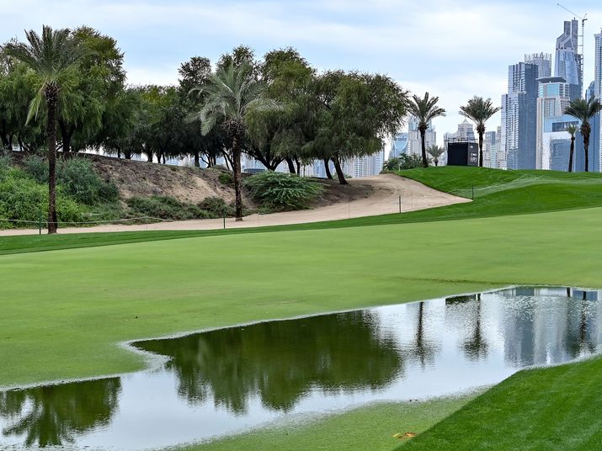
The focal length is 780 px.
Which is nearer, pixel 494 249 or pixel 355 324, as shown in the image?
pixel 355 324

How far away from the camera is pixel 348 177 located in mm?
79413

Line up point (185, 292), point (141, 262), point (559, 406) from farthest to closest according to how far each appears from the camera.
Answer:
point (141, 262)
point (185, 292)
point (559, 406)

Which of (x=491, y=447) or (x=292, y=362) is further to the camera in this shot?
(x=292, y=362)

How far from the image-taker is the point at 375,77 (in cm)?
6565

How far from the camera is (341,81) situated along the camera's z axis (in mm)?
65161

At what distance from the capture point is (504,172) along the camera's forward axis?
74.8m

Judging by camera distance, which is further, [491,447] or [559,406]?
[559,406]

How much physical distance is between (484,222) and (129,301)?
23.8m

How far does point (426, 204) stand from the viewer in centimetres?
5763

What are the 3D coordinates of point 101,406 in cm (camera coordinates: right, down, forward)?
(-209, 191, 846)

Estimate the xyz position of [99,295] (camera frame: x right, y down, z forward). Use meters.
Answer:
(-4.02, 1.40, 16.03)

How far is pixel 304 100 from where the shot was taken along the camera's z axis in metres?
65.5

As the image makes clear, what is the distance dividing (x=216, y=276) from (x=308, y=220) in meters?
31.1

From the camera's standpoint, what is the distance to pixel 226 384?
9.39 metres

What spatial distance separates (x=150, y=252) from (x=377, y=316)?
509 inches

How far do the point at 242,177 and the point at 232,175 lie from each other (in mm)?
1200

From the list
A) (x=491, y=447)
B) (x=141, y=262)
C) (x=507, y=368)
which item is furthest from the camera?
(x=141, y=262)

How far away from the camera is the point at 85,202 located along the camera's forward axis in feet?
164

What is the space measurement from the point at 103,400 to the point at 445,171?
70.3 metres

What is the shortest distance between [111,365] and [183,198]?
47337 mm

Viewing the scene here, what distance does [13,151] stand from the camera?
53.8 meters

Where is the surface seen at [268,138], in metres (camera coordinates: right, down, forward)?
(-2.81, -7.53, 67.59)
